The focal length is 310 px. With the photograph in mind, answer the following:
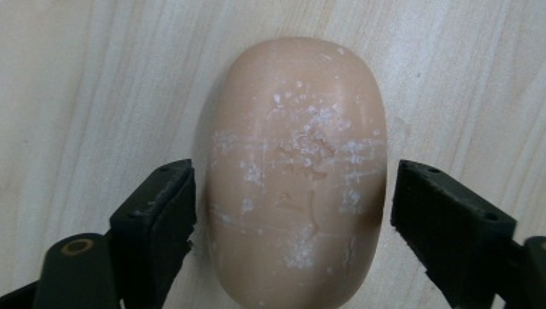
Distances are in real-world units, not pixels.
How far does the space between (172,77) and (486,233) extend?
106 millimetres

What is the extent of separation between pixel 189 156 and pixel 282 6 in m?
0.066

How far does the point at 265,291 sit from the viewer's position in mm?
93

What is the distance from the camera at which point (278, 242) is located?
0.090 metres

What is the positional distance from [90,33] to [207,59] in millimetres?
44

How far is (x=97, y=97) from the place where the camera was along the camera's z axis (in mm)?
113

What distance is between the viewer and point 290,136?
0.090 meters

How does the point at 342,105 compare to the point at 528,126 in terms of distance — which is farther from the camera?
the point at 528,126

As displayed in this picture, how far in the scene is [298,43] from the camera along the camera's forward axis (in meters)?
0.098

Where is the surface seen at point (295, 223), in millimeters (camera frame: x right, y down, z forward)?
(6, 20, 90)

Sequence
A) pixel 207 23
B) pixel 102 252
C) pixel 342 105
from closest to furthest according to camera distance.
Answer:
pixel 102 252 < pixel 342 105 < pixel 207 23

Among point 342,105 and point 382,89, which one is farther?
point 382,89

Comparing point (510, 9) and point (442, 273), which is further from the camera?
point (510, 9)

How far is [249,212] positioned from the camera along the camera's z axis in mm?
90

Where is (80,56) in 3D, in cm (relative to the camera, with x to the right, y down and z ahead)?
(-7.1, -3.6, 11.2)

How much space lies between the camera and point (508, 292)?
0.063m

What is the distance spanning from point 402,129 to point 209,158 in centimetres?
7.7

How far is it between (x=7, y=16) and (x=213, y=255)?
0.114m

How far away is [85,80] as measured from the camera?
11.3cm

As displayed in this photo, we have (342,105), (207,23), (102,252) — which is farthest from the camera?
(207,23)

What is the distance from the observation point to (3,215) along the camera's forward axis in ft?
0.369

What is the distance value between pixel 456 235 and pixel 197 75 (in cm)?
9.5

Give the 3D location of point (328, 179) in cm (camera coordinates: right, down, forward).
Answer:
(1.6, 0.7, 9.1)
